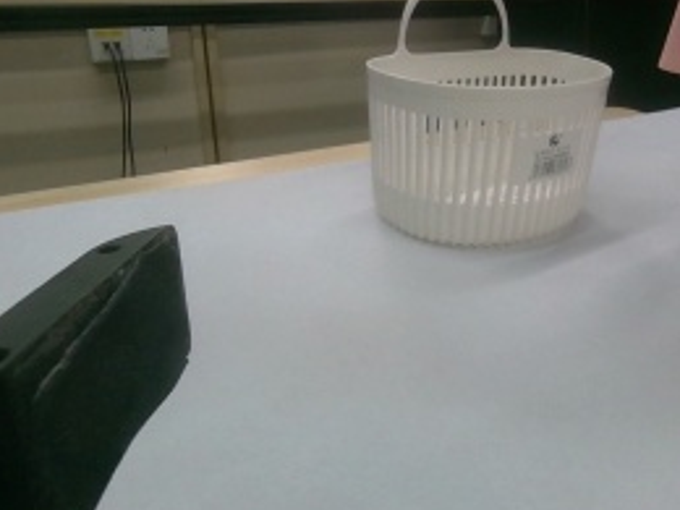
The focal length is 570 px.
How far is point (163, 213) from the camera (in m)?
0.38
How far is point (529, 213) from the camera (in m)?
0.34
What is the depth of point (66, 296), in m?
0.07
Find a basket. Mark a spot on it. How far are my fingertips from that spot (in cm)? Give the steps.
Where the fingertips would meet: at (450, 246), depth ≈ 11.4 cm
Basket: at (482, 113), depth ≈ 30.6 cm
Ahead = object depth - fingertip depth = 30.6 - 11.4 = 19.2 cm
Right of the fingertips ≈ 3.4 cm
Down from the fingertips ≈ -5.9 cm
Total distance = √(ahead² + right² + down²) = √(19.2² + 3.4² + (-5.9)²) = 20.4 cm
